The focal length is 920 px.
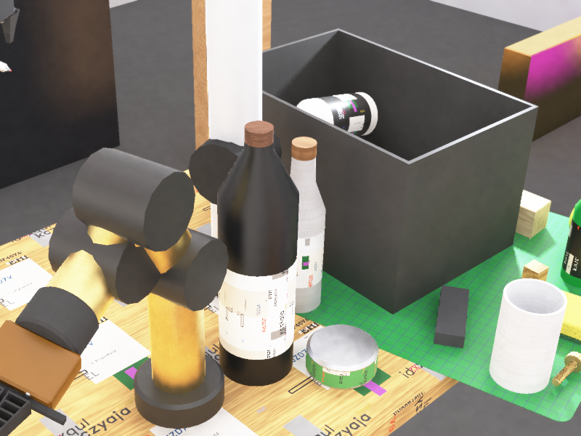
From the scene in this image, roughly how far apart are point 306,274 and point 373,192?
0.438 feet

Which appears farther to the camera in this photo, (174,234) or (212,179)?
(212,179)

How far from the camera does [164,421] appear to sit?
0.994m

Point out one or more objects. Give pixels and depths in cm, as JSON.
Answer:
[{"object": "mug", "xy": [527, 335], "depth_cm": 102.4}, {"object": "block", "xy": [532, 214], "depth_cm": 133.5}]

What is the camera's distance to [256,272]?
3.221 feet

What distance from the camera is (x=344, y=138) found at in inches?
45.03

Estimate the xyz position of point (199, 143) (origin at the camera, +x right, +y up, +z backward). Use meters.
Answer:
(-0.329, 0.268, -3.312)

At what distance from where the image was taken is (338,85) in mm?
1499

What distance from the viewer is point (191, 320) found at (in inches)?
37.62

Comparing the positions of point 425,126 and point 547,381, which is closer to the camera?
point 547,381

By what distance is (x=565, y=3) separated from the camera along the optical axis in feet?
15.652

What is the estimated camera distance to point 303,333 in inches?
45.33

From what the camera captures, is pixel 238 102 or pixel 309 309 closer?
pixel 238 102

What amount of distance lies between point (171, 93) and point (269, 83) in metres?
2.753

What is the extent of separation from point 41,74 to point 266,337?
2.459m

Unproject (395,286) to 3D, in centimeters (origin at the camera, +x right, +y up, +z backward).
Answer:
(13.3, -8.7, -116.6)

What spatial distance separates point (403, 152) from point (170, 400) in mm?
619

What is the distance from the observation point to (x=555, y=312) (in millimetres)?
1013
